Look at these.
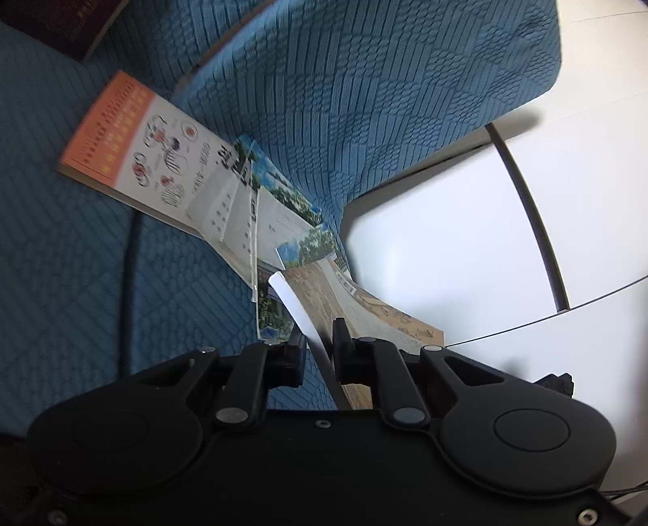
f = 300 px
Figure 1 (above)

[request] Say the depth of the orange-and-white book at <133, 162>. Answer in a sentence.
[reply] Seen from the camera, the orange-and-white book at <133, 162> lies at a depth of 22.3 cm.
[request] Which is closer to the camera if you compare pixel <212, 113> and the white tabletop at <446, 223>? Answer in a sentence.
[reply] Depth-wise, of pixel <212, 113> and the white tabletop at <446, 223>, the nearer is pixel <212, 113>.
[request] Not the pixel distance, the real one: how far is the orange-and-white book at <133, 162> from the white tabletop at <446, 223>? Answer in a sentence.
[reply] Taking depth into account, the orange-and-white book at <133, 162> and the white tabletop at <446, 223> are 49.0 cm apart.
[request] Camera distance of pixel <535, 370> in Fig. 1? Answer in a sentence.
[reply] Judging by eye, pixel <535, 370> in Fig. 1 is 37.1 cm from the camera.
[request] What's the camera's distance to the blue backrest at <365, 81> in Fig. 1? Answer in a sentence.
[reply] Looking through the camera, the blue backrest at <365, 81> in Fig. 1 is about 31.7 cm away.
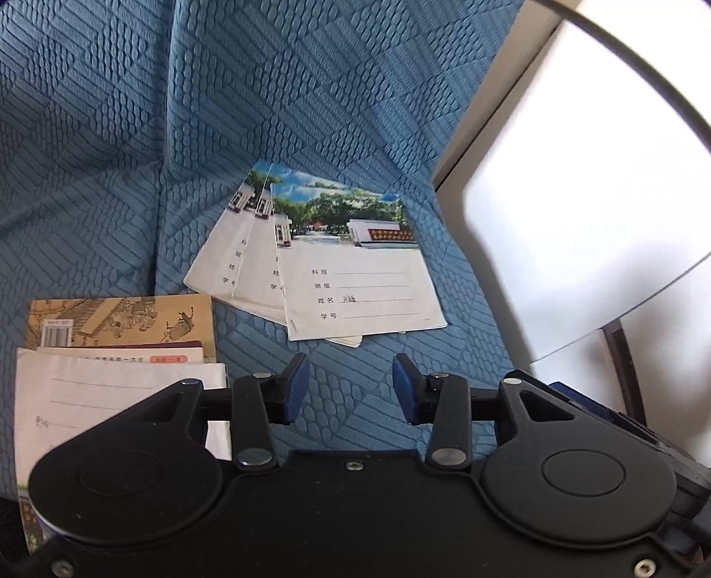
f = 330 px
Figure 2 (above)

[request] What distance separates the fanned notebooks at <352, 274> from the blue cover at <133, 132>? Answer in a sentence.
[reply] The 3D distance between the fanned notebooks at <352, 274> and the blue cover at <133, 132> comes to 29.4 cm.
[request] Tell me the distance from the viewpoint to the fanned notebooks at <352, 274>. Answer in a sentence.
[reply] Measured from the camera, the fanned notebooks at <352, 274> are 34.3 cm away.
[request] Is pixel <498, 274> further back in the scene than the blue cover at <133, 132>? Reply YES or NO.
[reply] YES.
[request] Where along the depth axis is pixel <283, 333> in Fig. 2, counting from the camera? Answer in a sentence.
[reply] Relative to the camera, pixel <283, 333> in Fig. 2 sits at a depth of 28.5 cm.
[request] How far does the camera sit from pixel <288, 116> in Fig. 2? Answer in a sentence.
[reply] The camera sees pixel <288, 116> in Fig. 2 at a depth of 33.3 cm.
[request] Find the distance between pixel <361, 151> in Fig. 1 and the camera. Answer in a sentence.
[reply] From the lens, pixel <361, 151> in Fig. 1 is about 41.8 cm away.
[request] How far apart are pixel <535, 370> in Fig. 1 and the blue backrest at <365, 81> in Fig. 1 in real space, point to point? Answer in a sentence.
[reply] Between pixel <535, 370> in Fig. 1 and the blue backrest at <365, 81> in Fig. 1, the distance is 47.7 cm.
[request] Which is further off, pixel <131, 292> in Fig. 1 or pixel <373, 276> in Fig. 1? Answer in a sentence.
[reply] Depth comparison of pixel <131, 292> in Fig. 1 and pixel <373, 276> in Fig. 1: the farther is pixel <373, 276> in Fig. 1.
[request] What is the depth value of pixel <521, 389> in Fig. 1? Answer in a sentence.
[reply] Pixel <521, 389> in Fig. 1 is at a depth of 6.2 cm.
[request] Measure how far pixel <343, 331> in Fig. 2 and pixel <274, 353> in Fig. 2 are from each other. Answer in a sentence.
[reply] The estimated distance from pixel <274, 353> in Fig. 2 to pixel <343, 331> in Fig. 2 is 6.8 cm.
